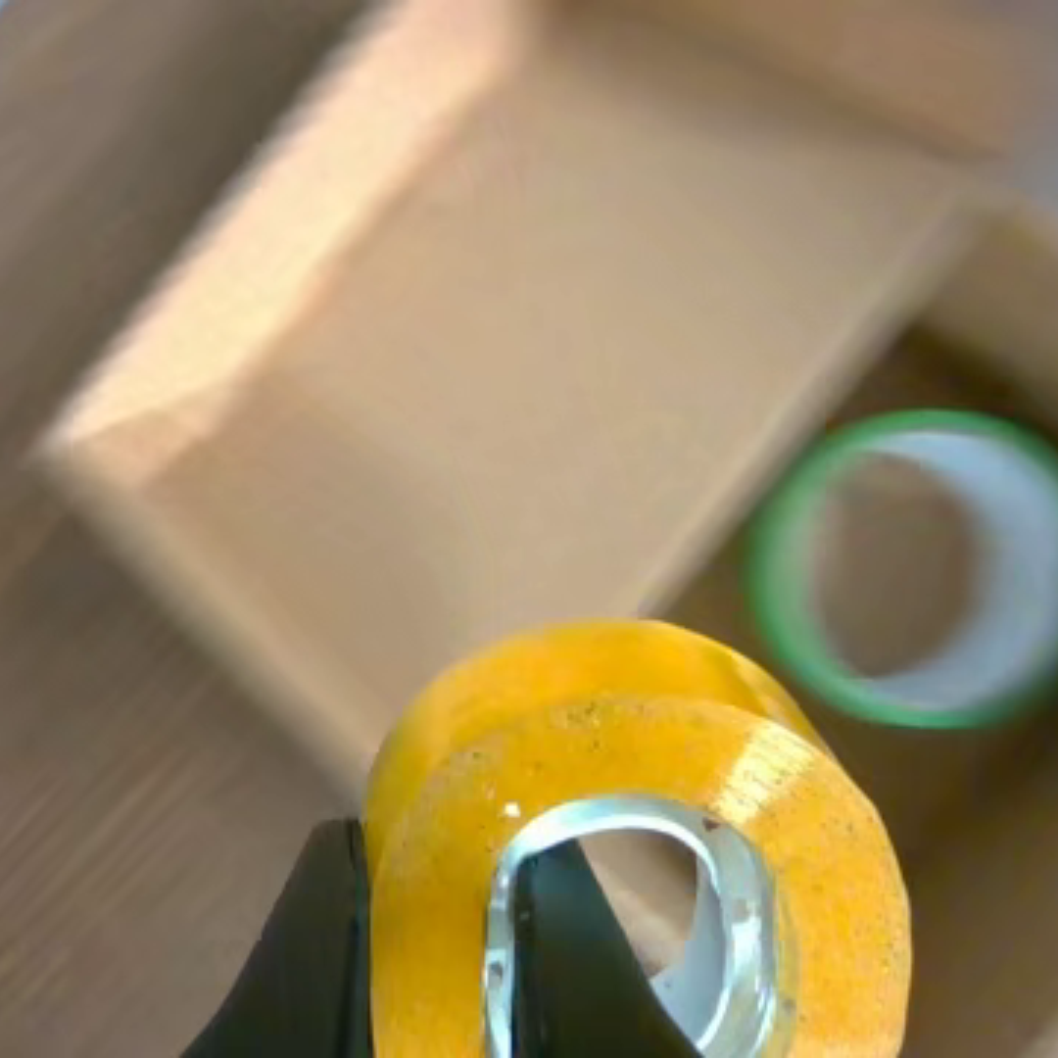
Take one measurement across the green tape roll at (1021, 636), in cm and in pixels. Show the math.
Physical size ≈ 9.2 cm
Edge pixels: (931, 412), (931, 727)
Apparent size = 727 - 412 = 315 px
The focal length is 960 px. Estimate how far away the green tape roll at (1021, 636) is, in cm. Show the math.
Depth = focal length · physical size / apparent size = 960 · 9.2 / 315 = 28.0 cm
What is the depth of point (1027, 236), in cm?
22.4
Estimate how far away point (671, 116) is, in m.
0.25
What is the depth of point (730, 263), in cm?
23.9
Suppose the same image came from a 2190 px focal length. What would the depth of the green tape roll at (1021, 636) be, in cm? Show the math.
Depth = focal length · physical size / apparent size = 2190 · 9.2 / 315 = 64.0 cm
